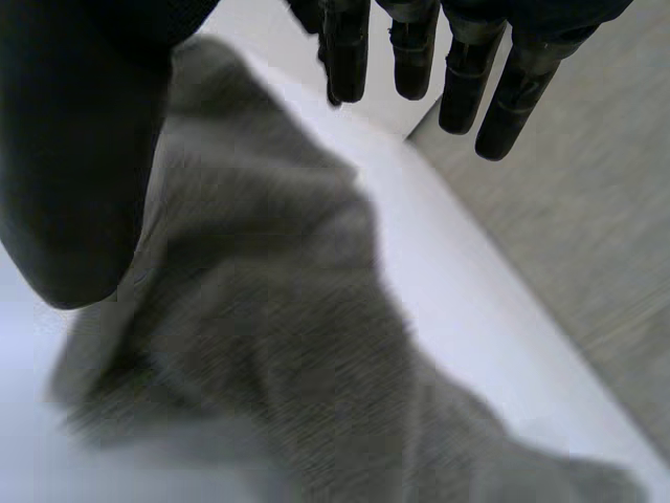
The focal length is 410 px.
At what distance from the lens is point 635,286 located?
0.555 m

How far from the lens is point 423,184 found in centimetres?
76.3

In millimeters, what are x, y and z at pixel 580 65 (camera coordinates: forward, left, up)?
(681, -415, 304)

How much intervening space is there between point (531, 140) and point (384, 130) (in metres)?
0.303

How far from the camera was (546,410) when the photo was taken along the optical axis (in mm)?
432

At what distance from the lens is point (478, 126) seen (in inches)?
32.04

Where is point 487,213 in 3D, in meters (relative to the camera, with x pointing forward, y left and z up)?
(0.759, -0.287, 0.064)

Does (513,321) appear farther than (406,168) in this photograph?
No

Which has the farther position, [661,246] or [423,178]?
[423,178]

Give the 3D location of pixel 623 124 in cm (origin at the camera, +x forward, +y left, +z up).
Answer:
(61.1, -43.7, 18.5)

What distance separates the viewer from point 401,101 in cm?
86.7

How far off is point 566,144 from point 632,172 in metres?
0.114

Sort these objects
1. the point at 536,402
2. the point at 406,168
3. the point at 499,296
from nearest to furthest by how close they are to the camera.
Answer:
the point at 536,402 → the point at 499,296 → the point at 406,168

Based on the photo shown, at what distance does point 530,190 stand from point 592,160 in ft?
0.330

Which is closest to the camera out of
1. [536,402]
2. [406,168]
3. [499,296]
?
[536,402]

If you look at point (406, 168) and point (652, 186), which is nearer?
point (652, 186)

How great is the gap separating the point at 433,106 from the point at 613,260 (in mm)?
495

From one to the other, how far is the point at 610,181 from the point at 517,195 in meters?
0.143

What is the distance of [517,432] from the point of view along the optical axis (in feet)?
1.232

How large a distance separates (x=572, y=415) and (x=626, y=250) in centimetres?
26.2

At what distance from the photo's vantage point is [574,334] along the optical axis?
60.2 centimetres

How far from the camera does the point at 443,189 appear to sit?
821 millimetres

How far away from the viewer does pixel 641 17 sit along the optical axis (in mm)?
626
